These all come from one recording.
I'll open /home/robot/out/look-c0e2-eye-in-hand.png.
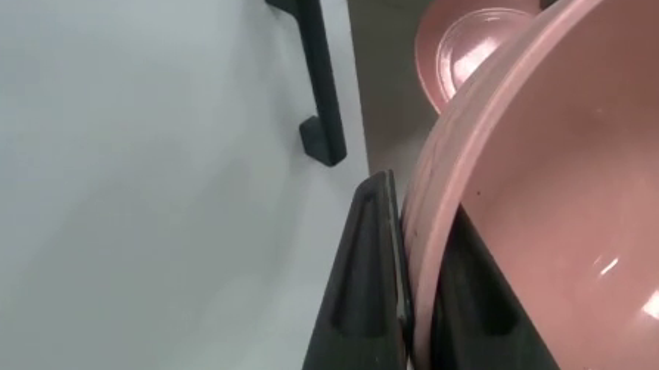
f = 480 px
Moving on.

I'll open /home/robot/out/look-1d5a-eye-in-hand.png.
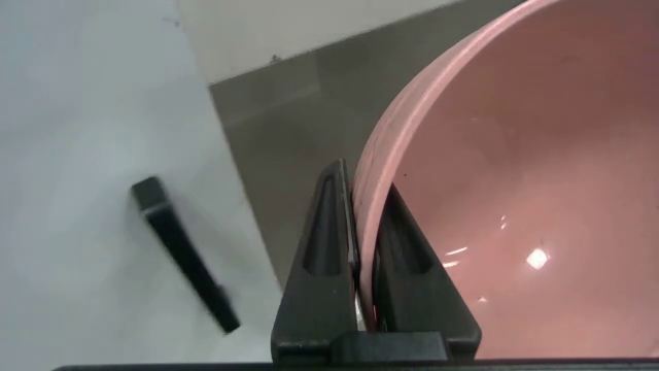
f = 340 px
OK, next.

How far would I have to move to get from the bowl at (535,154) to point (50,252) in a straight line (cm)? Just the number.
21.1
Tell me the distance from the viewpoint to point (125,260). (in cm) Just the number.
16.2
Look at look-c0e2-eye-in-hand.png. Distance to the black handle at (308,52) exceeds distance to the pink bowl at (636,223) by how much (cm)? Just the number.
4.8
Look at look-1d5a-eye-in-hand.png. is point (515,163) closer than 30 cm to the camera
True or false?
True
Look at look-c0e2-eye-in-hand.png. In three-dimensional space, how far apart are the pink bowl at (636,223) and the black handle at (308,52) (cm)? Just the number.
13.5
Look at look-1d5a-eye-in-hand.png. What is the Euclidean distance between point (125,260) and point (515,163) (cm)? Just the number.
18.8
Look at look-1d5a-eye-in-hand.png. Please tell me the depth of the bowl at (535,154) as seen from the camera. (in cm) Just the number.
14.8
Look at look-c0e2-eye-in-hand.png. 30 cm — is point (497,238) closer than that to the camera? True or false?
True
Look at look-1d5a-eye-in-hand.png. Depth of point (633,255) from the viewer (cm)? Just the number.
14.1
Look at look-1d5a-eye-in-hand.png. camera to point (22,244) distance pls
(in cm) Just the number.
13.1
